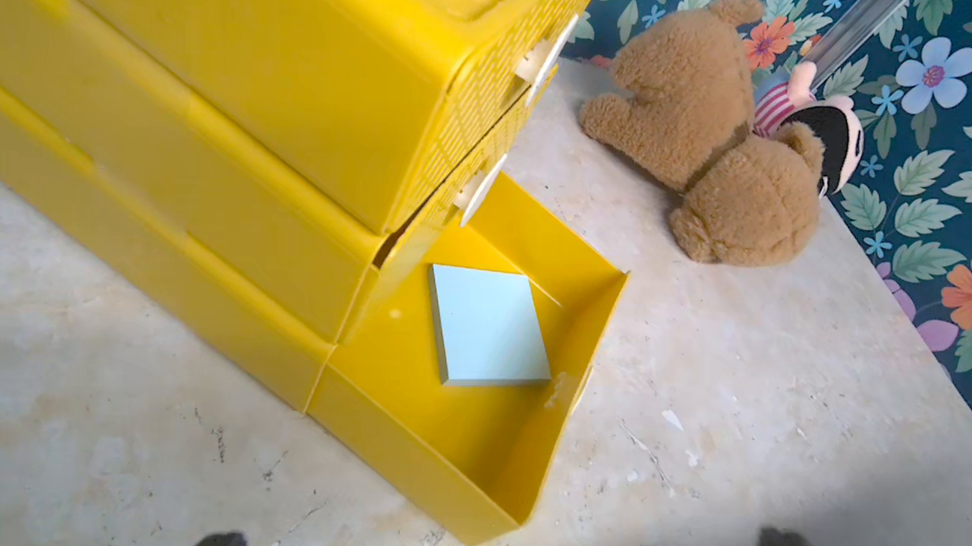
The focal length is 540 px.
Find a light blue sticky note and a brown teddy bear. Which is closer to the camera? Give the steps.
Light blue sticky note: at (486, 312), depth ≈ 36.6 cm
Brown teddy bear: at (744, 177), depth ≈ 47.7 cm
Comparison: 36.6 < 47.7
Closer to the camera: light blue sticky note
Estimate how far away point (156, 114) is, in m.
0.190
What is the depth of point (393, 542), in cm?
27.7
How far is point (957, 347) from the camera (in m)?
0.696
